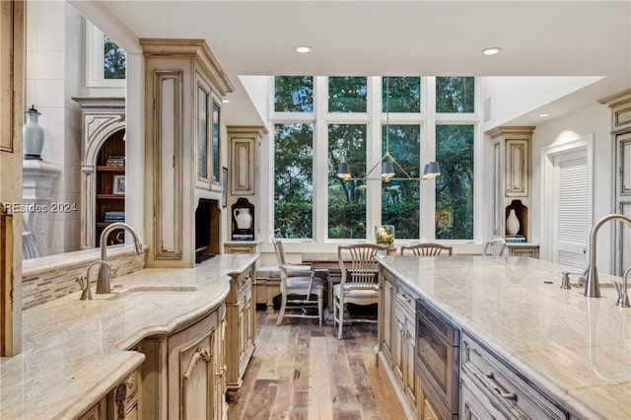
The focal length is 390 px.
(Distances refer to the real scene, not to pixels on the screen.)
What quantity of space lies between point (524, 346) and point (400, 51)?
8.00 feet

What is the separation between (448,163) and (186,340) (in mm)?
5562

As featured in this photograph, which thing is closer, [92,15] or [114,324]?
[114,324]

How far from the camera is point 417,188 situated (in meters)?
6.28

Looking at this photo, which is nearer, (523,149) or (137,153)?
(137,153)

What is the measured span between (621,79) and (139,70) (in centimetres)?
412

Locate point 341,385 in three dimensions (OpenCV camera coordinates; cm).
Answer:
(21, 139, 312)

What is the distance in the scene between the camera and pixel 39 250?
382cm

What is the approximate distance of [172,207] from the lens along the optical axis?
2.80m

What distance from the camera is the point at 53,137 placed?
13.0ft

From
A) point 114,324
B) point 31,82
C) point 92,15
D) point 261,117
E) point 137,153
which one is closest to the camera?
point 114,324

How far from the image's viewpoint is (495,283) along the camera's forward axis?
2150 millimetres

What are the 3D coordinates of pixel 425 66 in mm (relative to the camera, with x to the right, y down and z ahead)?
(930, -1214, 3334)

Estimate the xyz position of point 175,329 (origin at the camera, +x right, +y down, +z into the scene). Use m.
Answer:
(-0.54, 0.46, 1.52)

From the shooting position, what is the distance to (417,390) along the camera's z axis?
7.40ft

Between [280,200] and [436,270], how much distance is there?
3.92 metres

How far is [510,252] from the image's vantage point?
5.63 meters

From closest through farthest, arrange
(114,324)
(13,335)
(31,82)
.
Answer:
(13,335) → (114,324) → (31,82)

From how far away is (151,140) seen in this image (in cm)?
279

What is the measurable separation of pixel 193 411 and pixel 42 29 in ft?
14.2

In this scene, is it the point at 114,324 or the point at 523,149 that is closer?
the point at 114,324

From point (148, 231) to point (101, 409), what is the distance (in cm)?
187

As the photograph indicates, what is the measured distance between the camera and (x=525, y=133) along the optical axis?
573cm
